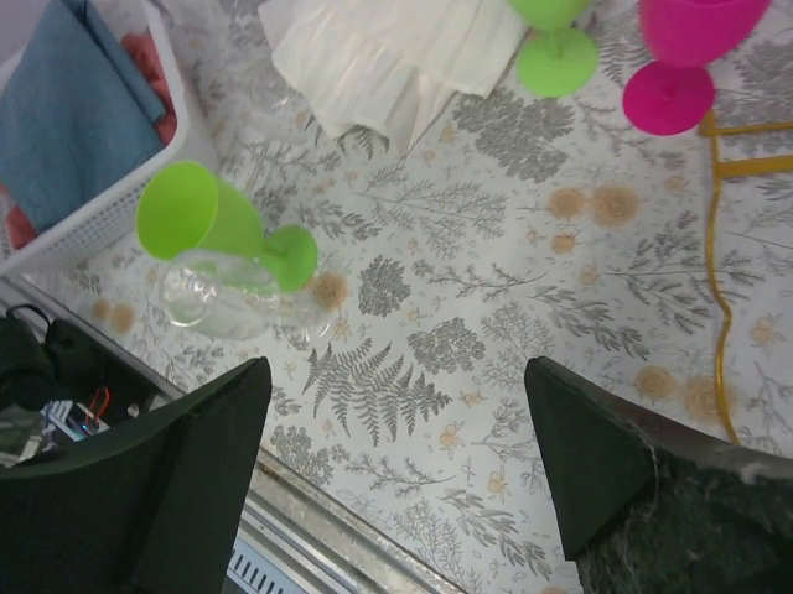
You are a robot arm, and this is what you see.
Someone sharing the camera's viewpoint is told to glance toward the lime green goblet at [558, 61]. With 12 o'clock straight ahead, should they glance nearer 3 o'clock or 9 o'clock?
3 o'clock
Compared with the spot now at the image centre, does the glossy pink goblet at [667, 98] slip out of the picture earlier or later when the camera turns left?
earlier
Does moving the glossy pink goblet at [667, 98] to the image centre require increasing its x-coordinate?
no
